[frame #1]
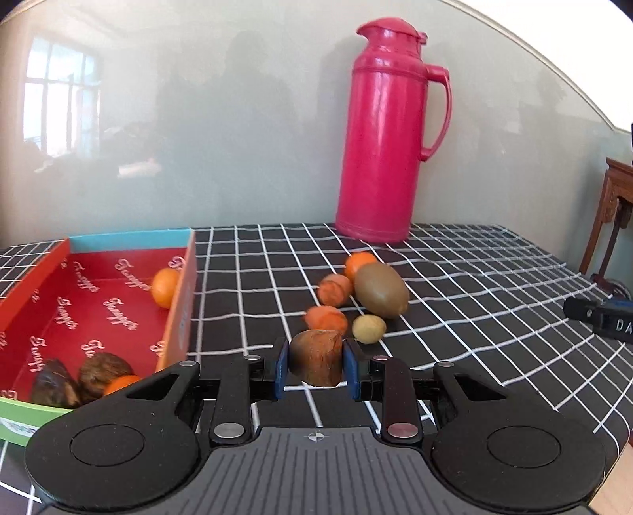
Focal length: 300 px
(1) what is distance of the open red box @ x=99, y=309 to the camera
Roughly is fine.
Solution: Roughly 9 in.
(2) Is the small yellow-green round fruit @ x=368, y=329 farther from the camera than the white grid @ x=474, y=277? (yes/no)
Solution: No.
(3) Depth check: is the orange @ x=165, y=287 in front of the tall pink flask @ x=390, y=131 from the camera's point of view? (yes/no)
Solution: Yes.
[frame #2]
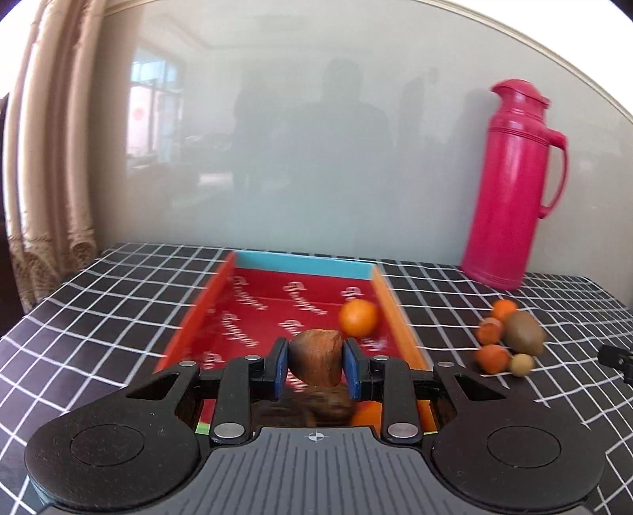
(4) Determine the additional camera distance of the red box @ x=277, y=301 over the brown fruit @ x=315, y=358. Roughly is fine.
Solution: Depth difference is 9 in.
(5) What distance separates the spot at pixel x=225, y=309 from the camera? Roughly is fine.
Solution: Around 12 in.
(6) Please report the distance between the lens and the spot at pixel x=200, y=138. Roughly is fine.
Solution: Looks like 18 in.
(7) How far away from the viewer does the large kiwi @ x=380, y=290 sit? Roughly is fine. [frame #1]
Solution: 10 in from the camera.
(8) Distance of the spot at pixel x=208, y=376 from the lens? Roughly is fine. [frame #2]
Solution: It's 4 in away.
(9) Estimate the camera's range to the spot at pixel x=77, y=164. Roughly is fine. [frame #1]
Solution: Around 15 in.
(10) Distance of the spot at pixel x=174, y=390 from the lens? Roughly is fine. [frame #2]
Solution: Maybe 3 in.
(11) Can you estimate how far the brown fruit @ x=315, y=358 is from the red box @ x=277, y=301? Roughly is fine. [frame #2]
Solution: Somewhere around 9 in.
